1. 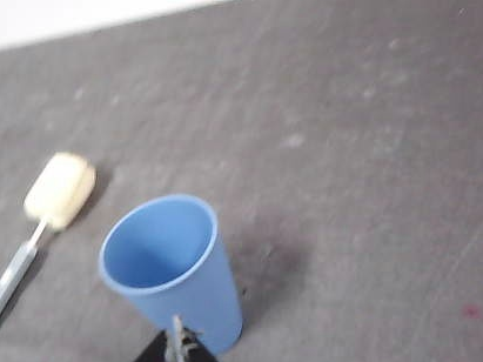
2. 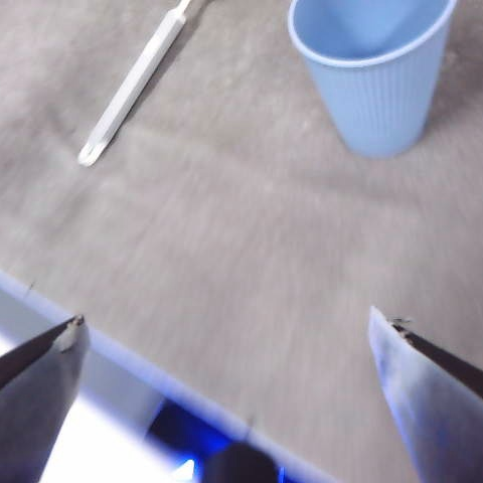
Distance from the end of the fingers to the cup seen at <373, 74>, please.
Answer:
0.153 m.
